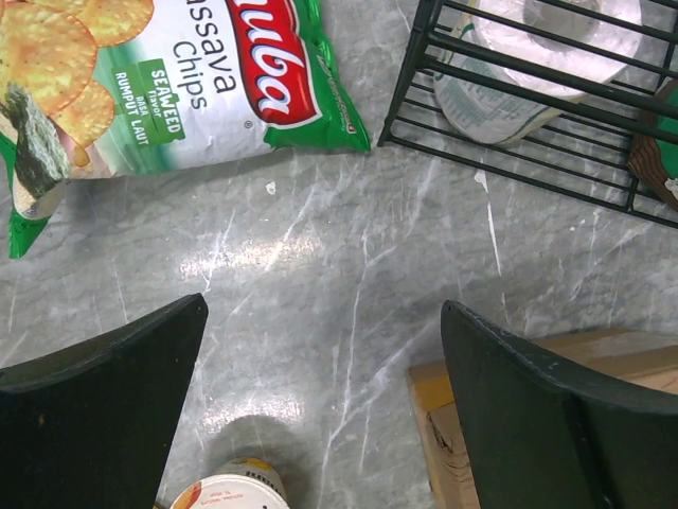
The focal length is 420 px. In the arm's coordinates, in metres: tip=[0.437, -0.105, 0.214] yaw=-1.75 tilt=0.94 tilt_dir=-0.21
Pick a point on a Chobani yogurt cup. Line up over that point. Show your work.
Chobani yogurt cup: at (246, 483)
Spot straight below the gripper: (321, 293)
Error right in the image: about -0.050 m
Error up in the image: about -0.131 m
Image right, in the arm's axes = (cos(yaw), sin(yaw)) = (cos(-1.75), sin(-1.75)) = (-0.178, -0.984)
Image up, in the arm's axes = (-sin(yaw), cos(yaw)) = (0.984, -0.178)
Move = error right * image right + error up * image up = -0.050 * (-0.178, -0.984) + (-0.131) * (0.984, -0.178) = (-0.120, 0.073) m
Target = tip + move = (0.437, -0.105) + (-0.120, 0.073) = (0.317, -0.032) m
Length of the move = sqrt((-0.120)^2 + 0.073^2) = 0.140 m
Lined up to begin with (within 0.02 m)? 0.140 >= 0.02, so no
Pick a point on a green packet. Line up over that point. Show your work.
Green packet: at (156, 87)
Spot straight below the gripper: (321, 293)
Error right in the image: about -0.101 m
Error up in the image: about 0.125 m
Image right, in the arm's axes = (cos(yaw), sin(yaw)) = (cos(-1.75), sin(-1.75)) = (-0.178, -0.984)
Image up, in the arm's axes = (-sin(yaw), cos(yaw)) = (0.984, -0.178)
Move = error right * image right + error up * image up = -0.101 * (-0.178, -0.984) + 0.125 * (0.984, -0.178) = (0.141, 0.077) m
Target = tip + move = (0.437, -0.105) + (0.141, 0.077) = (0.578, -0.028) m
Length of the move = sqrt(0.141^2 + 0.077^2) = 0.161 m
Lined up to begin with (within 0.02 m)? 0.161 >= 0.02, so no
